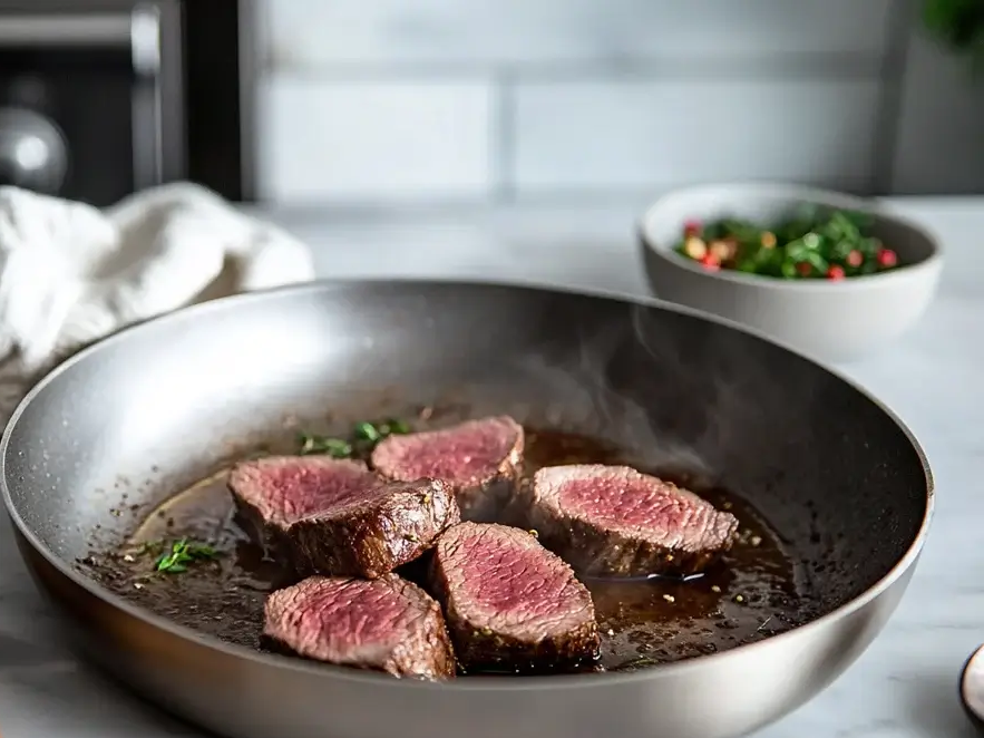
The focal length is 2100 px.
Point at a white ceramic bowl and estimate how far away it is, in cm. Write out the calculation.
Location: (788, 300)
Endpoints: (640, 236), (929, 300)
Size in pixels = √((929 − 640)² + (300 − 236)²) = 296 px
Real size ≈ 11.3 cm
Depth = focal length × real size / size in pixels = 2100 × 11.3 / 296 = 80.2 cm
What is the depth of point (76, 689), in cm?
60.5
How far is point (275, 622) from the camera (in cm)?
60.7
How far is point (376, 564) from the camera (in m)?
0.64
